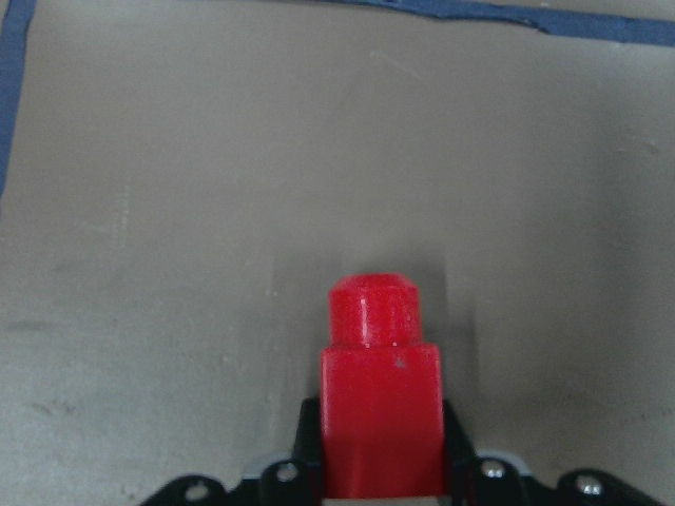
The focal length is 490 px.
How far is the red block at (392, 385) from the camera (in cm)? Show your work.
Physical size ≈ 3.1 cm
Opposite edges: (322, 388), (440, 383)
Apparent size = √((440 - 322)² + (388 - 383)²) = 118 px
Distance = focal length · physical size / apparent size = 490 · 3.1 / 118 = 12.9 cm
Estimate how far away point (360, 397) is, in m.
0.129
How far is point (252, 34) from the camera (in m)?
0.175
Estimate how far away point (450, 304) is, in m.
0.167
